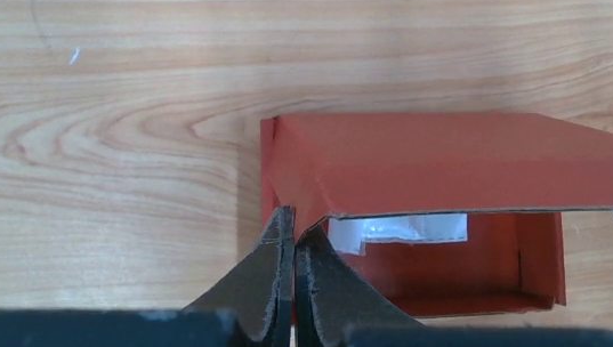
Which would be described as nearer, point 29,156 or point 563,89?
point 29,156

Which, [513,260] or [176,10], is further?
[513,260]

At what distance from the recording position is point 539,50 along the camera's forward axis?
0.25 metres

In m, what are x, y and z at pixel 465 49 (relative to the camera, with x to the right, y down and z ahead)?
(0.077, -0.060, 0.239)

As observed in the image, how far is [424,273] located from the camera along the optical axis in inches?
9.31

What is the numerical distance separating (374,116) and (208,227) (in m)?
0.09

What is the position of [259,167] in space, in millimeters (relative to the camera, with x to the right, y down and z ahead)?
(-21, -3, 221)

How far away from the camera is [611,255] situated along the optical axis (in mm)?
257

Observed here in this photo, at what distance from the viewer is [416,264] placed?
235 mm

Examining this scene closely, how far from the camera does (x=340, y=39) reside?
227 millimetres

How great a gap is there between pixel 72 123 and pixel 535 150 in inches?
7.02

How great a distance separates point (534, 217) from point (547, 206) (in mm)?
131

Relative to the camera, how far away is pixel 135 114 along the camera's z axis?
211mm

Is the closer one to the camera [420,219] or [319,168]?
[319,168]

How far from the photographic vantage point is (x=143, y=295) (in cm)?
21.3

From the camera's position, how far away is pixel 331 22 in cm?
22.6

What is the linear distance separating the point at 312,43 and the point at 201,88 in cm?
5.4
